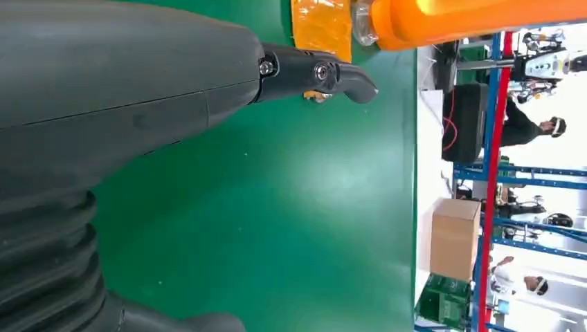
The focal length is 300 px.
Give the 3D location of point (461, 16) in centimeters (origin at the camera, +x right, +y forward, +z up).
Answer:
(18.5, 33.1, 17.1)

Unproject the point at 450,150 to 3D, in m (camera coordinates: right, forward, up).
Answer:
(0.509, 0.982, 0.058)

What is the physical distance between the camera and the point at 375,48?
0.495 metres

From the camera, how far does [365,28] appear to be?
411 mm

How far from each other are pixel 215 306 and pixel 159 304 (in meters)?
0.055

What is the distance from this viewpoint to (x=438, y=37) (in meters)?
0.368

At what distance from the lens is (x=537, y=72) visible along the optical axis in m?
3.070

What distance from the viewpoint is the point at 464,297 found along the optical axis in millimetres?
2539

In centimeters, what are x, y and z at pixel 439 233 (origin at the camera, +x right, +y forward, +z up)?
(46.4, 97.0, -21.6)

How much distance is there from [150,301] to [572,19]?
1.487 ft

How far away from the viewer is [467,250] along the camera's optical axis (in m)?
0.931

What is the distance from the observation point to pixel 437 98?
0.726 metres

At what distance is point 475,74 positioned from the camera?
2091mm

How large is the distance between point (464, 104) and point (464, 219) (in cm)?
36.2

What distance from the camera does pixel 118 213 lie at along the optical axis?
0.184 metres
